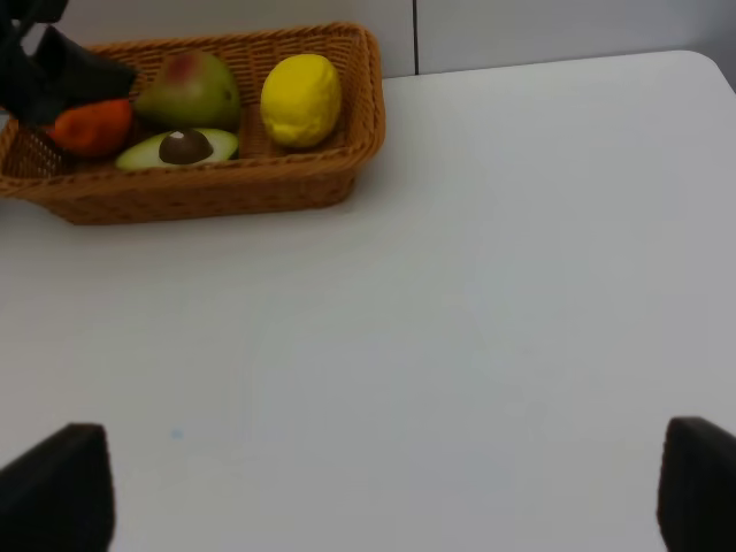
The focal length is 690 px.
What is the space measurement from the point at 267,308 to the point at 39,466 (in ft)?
1.282

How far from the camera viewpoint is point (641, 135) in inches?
22.88

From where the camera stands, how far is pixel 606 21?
638 mm

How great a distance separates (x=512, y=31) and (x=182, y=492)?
1.602 feet

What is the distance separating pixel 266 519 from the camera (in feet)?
1.265

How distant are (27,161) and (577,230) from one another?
1.393 ft

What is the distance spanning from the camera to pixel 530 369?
0.435 metres

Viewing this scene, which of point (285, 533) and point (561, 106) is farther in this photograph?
point (561, 106)

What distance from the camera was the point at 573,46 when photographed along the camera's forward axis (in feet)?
2.152

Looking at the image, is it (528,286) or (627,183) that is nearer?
(528,286)

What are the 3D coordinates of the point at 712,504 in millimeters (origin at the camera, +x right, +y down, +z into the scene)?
(51, 33, 103)

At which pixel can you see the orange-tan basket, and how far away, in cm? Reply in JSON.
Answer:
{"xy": [208, 190], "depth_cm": 51.7}

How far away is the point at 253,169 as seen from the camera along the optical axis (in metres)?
0.493

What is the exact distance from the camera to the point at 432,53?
656 mm

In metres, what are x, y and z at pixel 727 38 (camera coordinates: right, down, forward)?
(0.339, -0.227, 0.656)

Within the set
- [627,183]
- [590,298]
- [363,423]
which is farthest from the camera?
[627,183]

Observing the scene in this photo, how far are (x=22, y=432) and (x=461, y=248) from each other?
0.318 metres

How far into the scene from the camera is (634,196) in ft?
1.748
